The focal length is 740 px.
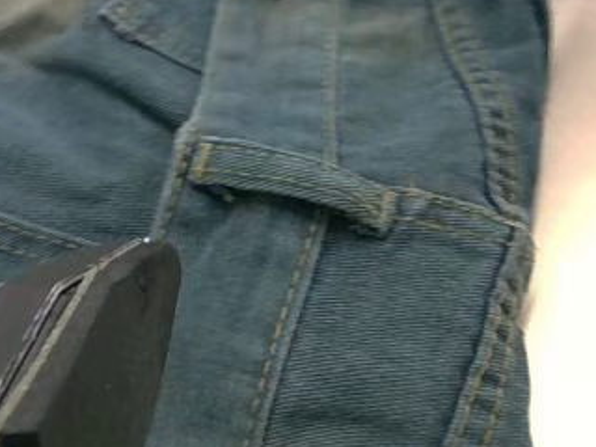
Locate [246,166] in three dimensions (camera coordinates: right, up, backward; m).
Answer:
(-0.014, 0.016, -0.206)

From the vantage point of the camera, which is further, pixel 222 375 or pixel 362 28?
pixel 362 28

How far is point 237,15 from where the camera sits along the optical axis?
24.9 cm

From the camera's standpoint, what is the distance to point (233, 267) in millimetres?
197

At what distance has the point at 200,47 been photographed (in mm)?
239

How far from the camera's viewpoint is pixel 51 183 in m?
0.205

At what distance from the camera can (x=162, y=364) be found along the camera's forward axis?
0.320 ft

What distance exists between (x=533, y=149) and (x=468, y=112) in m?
0.024

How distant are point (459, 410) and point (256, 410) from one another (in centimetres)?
5.0

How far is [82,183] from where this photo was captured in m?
0.207

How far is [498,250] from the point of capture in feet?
0.675

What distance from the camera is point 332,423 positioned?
0.598 feet

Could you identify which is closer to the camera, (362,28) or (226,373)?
(226,373)

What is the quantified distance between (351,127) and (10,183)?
95mm

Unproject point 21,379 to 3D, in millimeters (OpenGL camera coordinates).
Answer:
(-23, -13, -65)

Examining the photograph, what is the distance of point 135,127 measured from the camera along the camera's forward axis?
22.2cm

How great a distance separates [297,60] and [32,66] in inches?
3.21

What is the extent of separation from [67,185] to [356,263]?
0.263 ft

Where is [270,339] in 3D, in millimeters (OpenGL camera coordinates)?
(-7, -30, -189)
